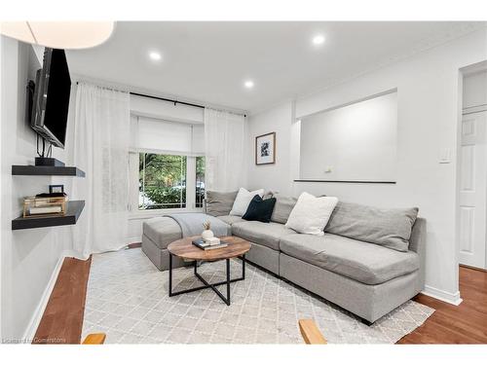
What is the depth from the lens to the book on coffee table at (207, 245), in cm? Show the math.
Edge pixels: (192, 242), (227, 245)
Physical size across the line of sight ~ 33.9 cm
Size in the image = sqrt((227 - 192)**2 + (245 - 242)**2) = 35 px
Focal length ~ 220 px
Depth = focal length * physical size / size in the image = 220 * 33.9 / 35 = 213.1 cm
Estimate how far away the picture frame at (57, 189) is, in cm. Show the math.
Edge pixels: (48, 189), (64, 189)
Physical size across the line of sight ~ 14.0 cm
Size in the image = 64 - 48 = 16 px
Depth = focal length * physical size / size in the image = 220 * 14.0 / 16 = 192.5 cm
